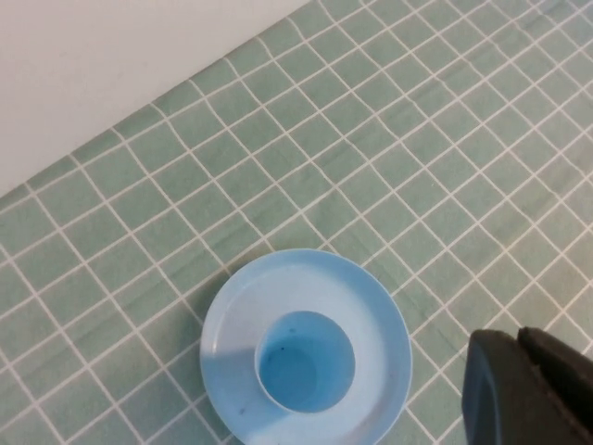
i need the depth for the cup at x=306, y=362 48.3 cm
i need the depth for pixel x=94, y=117 52.5 cm
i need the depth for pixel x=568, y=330 54.4 cm
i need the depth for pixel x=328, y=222 54.7 cm
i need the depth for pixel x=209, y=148 55.9 cm
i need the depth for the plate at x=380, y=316 51.2 cm
